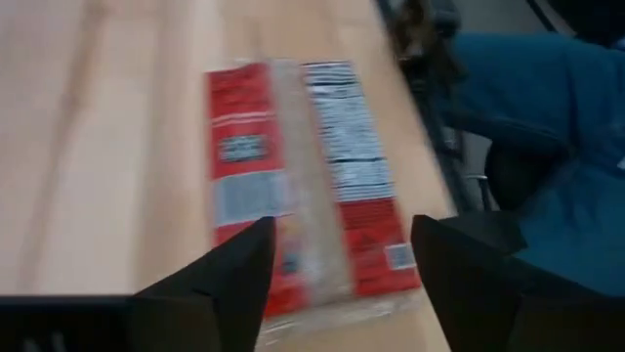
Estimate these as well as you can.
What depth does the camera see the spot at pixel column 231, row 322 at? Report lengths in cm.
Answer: 7.0 cm
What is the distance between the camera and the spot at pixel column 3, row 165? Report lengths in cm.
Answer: 17.2 cm
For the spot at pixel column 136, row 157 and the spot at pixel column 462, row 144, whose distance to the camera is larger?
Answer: the spot at pixel column 462, row 144
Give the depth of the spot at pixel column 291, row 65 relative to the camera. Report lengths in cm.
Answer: 23.4 cm
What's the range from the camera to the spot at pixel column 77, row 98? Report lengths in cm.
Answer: 19.9 cm
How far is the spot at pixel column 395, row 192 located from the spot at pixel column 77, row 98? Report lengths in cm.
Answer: 21.3 cm
